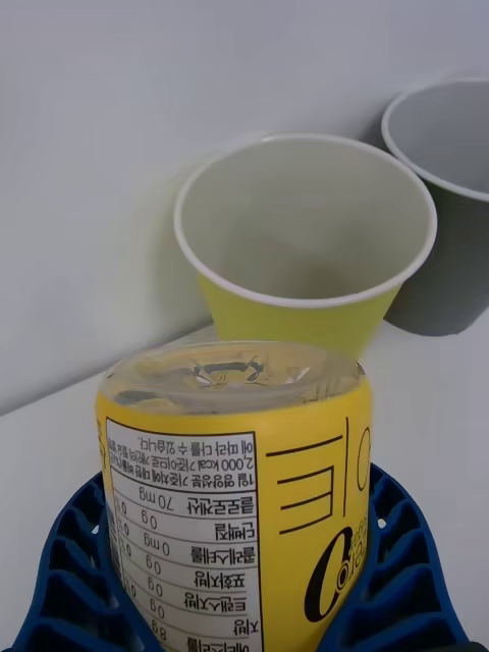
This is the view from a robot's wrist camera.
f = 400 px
(1) Along the viewing direction, how far away is the point at (249,137) in cm?
Solution: 36.2 centimeters
(2) Along the viewing direction, how far away is the point at (400,391) in cm?
Solution: 46.2 centimeters
(3) Need the farther of the point at (56,44) and the point at (364,19) from the camera.
Solution: the point at (364,19)
(4) Find the depth of the point at (150,323). (Unit: cm)
Solution: 49.8 centimeters
(5) Tell me how far into the scene the point at (50,270) sits, measured from the camera. (Unit: cm)
Solution: 37.4 centimeters
(6) what is distance of the point at (366,227) to the camera
(Unit: cm)
Solution: 40.3 centimeters
(7) how far is the point at (50,270) from the point at (364,19) in real life
(Unit: cm)
Solution: 35.1 centimeters
